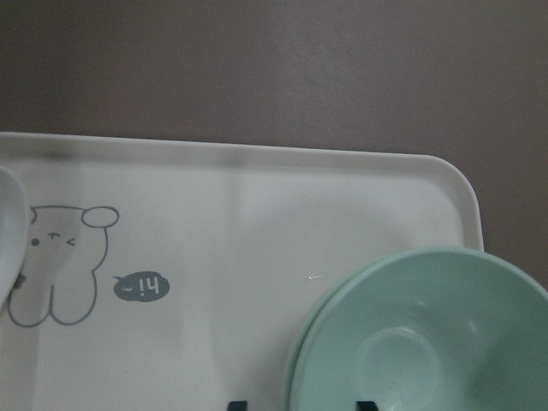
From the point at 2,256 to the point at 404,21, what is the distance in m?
0.325

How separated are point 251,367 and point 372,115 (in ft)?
0.637

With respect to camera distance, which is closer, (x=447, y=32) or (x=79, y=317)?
(x=79, y=317)

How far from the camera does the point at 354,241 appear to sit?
0.270 metres

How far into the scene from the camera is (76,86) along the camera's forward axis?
255 mm

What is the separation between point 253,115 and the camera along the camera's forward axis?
0.276 metres

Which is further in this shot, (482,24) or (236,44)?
(482,24)

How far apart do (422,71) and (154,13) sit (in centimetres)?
20.4

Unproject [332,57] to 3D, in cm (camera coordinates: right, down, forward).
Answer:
(4.4, -11.2, 29.8)

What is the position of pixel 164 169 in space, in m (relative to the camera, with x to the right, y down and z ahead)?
(-0.070, -0.025, 0.254)

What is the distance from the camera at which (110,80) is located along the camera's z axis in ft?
0.855

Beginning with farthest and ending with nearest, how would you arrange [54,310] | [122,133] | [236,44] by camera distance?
[236,44], [122,133], [54,310]

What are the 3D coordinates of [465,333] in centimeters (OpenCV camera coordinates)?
(11.2, 7.4, 23.4)

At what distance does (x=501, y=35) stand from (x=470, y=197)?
0.154 metres

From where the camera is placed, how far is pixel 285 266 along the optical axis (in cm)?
25.7

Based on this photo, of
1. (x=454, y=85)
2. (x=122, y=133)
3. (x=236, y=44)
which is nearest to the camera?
(x=122, y=133)

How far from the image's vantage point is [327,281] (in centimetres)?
26.1

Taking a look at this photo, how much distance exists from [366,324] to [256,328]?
67 millimetres

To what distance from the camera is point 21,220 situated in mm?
224

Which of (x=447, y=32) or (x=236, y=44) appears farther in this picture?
(x=447, y=32)

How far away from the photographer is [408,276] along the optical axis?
0.221m

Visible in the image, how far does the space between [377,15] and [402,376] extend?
0.263 m

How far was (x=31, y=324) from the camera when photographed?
0.221 meters
